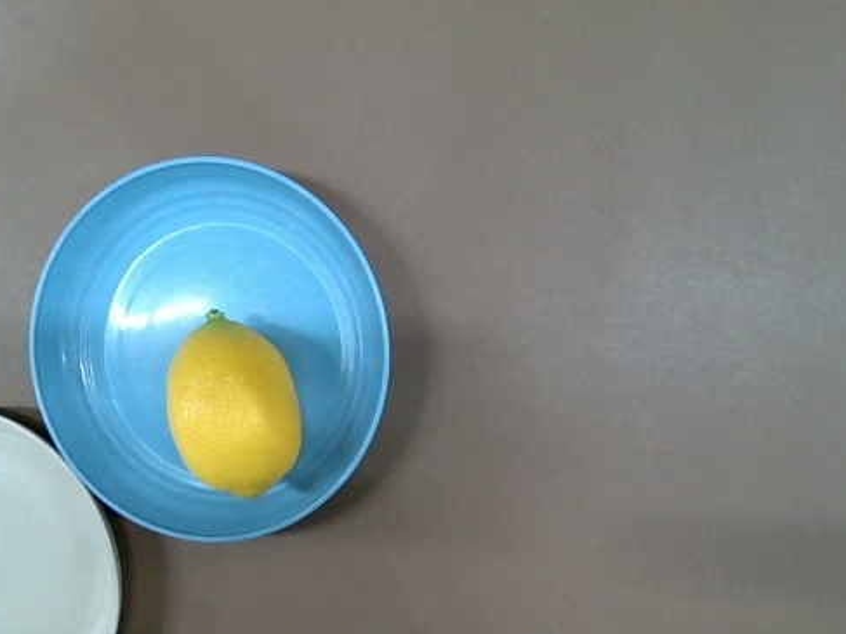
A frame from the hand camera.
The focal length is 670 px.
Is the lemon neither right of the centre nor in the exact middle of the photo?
Yes.

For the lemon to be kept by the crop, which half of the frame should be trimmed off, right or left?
Right.

